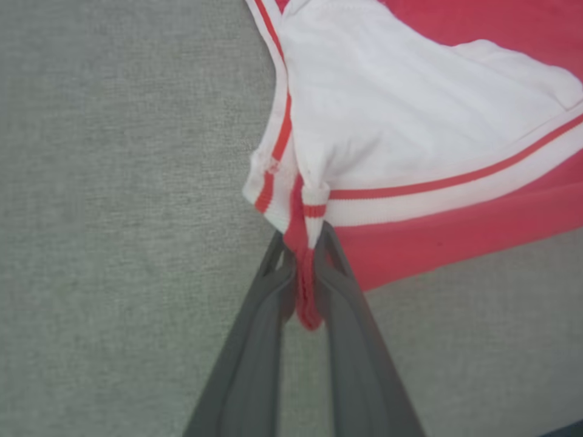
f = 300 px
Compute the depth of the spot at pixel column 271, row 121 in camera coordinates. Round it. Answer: Approx. 14 cm.
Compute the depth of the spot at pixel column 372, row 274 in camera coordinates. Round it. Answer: Approx. 14 cm.
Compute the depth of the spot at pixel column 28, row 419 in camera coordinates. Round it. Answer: Approx. 13 cm.
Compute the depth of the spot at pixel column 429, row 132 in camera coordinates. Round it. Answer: Approx. 14 cm.
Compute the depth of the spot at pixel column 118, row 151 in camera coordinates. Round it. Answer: Approx. 15 cm.
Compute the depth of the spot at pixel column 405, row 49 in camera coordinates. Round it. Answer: Approx. 15 cm.
